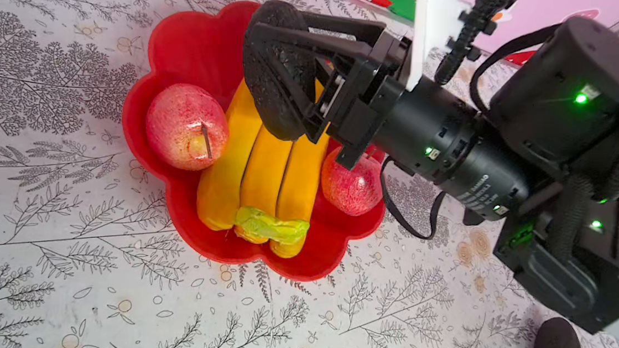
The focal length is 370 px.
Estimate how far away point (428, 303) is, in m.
0.420
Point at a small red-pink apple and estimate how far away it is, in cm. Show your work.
Pixel: (186, 114)
Opposite edges: (161, 158), (212, 97)
Apparent span = √((212 − 161)² + (158 − 97)²) = 80 px
Actual span ≈ 5.5 cm
Distance from the camera = focal length × actual span / apparent span = 370 × 5.5 / 80 = 25.4 cm
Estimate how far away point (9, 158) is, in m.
0.269
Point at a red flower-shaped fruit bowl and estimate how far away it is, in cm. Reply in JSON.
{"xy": [197, 43], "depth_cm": 33.8}
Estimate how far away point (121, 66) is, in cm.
33.6
